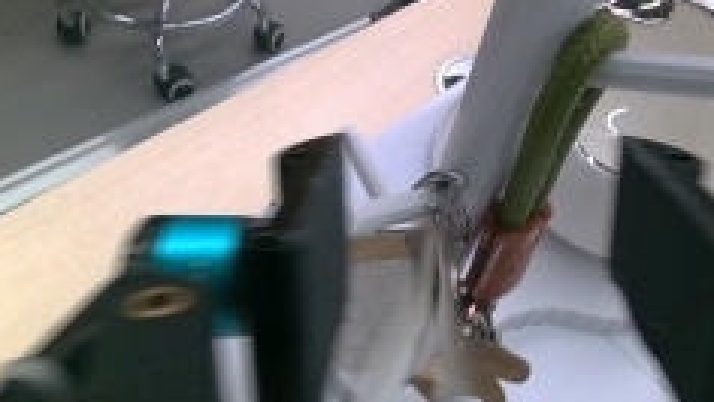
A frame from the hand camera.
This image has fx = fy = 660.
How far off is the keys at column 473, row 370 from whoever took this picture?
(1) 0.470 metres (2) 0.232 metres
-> (2) 0.232 metres
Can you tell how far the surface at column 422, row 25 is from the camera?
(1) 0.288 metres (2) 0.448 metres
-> (2) 0.448 metres
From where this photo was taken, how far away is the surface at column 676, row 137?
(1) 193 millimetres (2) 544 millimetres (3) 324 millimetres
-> (3) 324 millimetres
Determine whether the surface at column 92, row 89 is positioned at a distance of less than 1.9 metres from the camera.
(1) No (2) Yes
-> (2) Yes
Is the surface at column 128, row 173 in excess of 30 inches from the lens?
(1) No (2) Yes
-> (1) No
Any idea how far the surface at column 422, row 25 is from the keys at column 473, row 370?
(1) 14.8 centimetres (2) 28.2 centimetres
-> (2) 28.2 centimetres
